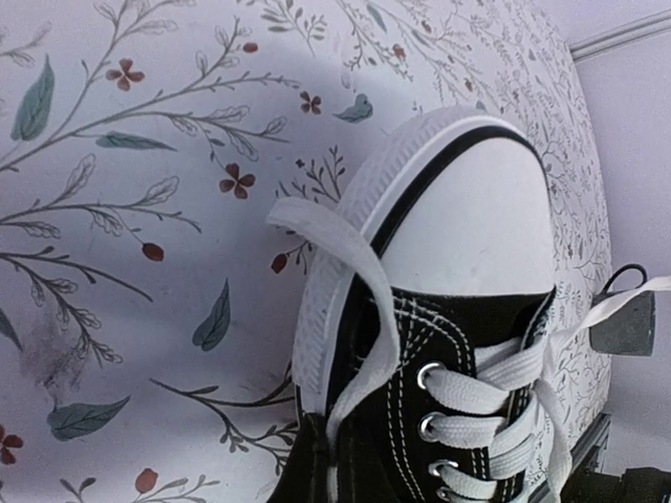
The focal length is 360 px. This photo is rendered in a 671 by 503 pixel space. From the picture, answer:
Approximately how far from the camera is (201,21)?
0.419 ft

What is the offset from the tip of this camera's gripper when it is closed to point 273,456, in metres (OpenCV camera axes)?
(-0.025, 0.034, 0.035)

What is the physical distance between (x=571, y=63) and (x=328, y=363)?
741 millimetres

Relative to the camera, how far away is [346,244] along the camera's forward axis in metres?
0.085

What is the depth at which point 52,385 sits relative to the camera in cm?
8.6

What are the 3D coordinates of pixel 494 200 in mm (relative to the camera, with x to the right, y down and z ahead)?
(44, -12, 90)

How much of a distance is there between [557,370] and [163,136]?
38.2 cm

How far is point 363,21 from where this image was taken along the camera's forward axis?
184 millimetres

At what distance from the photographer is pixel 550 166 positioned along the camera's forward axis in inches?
13.00

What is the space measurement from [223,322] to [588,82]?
80.0 cm

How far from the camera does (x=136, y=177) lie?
0.111 metres

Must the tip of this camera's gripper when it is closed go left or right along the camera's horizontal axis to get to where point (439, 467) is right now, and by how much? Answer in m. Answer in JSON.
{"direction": "right", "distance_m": 0.031}

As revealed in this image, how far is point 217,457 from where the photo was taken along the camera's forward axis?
11.5cm

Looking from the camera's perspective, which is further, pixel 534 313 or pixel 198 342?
pixel 198 342

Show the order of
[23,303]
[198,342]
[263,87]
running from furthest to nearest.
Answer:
[263,87] → [198,342] → [23,303]

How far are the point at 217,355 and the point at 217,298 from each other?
2.1cm

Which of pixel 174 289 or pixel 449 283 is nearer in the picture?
pixel 449 283

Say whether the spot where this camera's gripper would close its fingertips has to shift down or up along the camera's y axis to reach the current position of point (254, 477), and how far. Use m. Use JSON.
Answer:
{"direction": "down", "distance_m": 0.042}

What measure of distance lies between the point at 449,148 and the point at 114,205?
0.348 ft

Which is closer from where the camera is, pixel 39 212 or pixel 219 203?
pixel 39 212

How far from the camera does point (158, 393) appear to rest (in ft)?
0.352

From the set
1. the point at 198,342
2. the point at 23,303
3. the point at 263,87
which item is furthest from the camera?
the point at 263,87

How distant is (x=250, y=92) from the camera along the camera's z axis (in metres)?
0.139

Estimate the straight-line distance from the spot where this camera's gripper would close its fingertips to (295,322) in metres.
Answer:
0.055

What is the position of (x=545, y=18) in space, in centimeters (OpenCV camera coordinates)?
(38.2, -40.9, 47.1)

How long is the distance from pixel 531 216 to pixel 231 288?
4.14 inches

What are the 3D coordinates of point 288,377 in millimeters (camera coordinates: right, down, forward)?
(-18, 53, 137)
